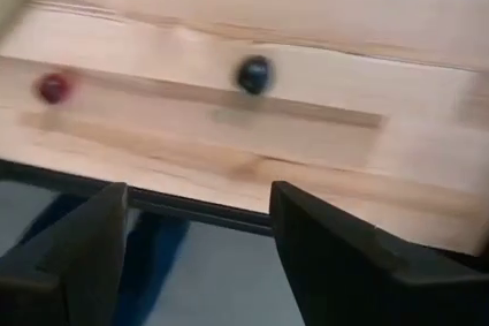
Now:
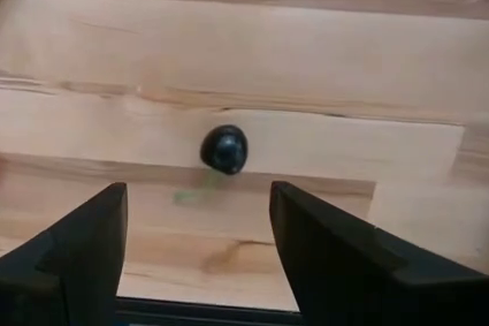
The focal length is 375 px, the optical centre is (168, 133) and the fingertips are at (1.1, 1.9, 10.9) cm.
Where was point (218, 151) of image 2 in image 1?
[248, 77]
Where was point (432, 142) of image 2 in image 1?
[443, 84]
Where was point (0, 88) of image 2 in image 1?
[81, 14]
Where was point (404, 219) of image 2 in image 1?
[409, 152]
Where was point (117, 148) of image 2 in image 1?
[167, 69]
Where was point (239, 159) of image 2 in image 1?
[265, 86]
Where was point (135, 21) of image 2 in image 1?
out of view
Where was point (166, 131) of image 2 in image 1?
[207, 58]
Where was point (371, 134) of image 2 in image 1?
[385, 73]
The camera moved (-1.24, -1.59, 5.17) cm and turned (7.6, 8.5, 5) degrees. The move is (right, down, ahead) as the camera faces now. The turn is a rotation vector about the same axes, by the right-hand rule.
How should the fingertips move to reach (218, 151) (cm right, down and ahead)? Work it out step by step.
Same point in image 1: (248, 77)
Lens distortion: small
With the camera's turn undone = (248, 77) rotated by (-7.6, -8.5, -5) degrees = (188, 124)
Disparity in x = 188 − 218 = -30 px
Pixels from centre = 188 − 168 = 20 px
Depth = (focal length × move right − pixels from centre × move ahead) / disparity = (375 × (-1.24) − 20 × 5.17) / (-30) = (-465 − 103.4) / (-30) = -568.4 / (-30) = 18.9 cm
Right of the camera = (x − centre x) × depth / focal length = (218 − 168) × 18.9 / 375 = 2.5 cm
Down from the camera = (y − centre y) × depth / focal length = (151 − 133) × 18.9 / 375 = 0.9 cm
Offset = (right, down, depth) − fingertips = (2.5, 0.9, 18.9) − (1.1, 1.9, 10.9) = (1.4, -1.0, 8.0) cm
Is that point where the fingertips would close? no
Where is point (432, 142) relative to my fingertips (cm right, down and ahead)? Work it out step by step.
Same point in image 1: (443, 84)
Lens distortion: small
With the camera's turn undone = (443, 84) rotated by (-7.6, -8.5, -5) degrees = (360, 117)
Disparity in x = 360 − 432 = -72 px
Pixels from centre = 360 − 168 = 192 px
Depth = (focal length × move right − pixels from centre × move ahead) / disparity = (375 × (-1.24) − 192 × 5.17) / (-72) = (-465 − 992.64) / (-72) = -1457.64 / (-72) = 20.2 cm
Right of the camera = (x − centre x) × depth / focal length = (432 − 168) × 20.2 / 375 = 14.2 cm
Down from the camera = (y − centre y) × depth / focal length = (142 − 133) × 20.2 / 375 = 0.5 cm
Offset = (right, down, depth) − fingertips = (14.2, 0.5, 20.2) − (1.1, 1.9, 10.9) = (13.1, -1.4, 9.3) cm
Is that point where the fingertips would close? no
